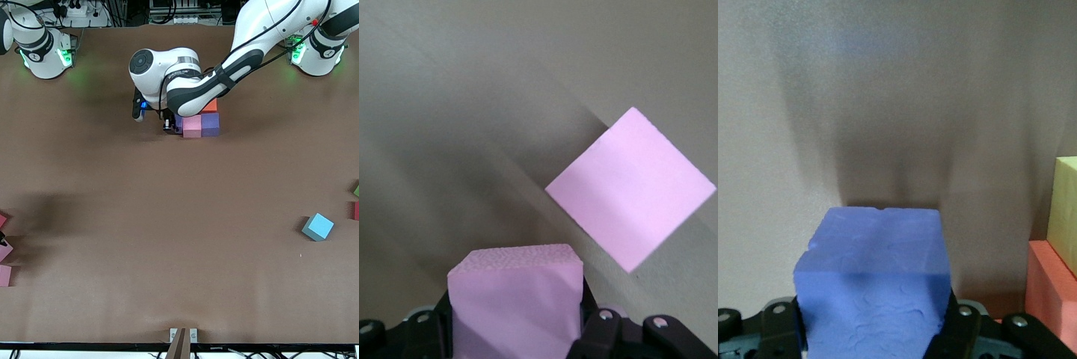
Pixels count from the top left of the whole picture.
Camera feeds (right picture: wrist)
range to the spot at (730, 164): 0.17 m
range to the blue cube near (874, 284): 0.11 m
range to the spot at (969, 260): 0.21 m
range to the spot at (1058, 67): 0.17 m
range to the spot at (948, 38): 0.16 m
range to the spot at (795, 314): 0.11 m
